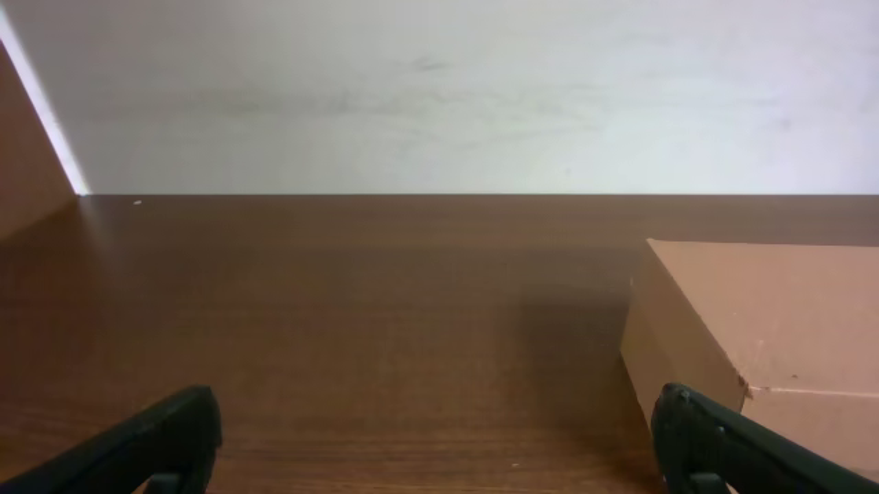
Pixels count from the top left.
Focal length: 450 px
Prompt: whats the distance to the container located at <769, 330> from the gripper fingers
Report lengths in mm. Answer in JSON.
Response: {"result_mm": 197}

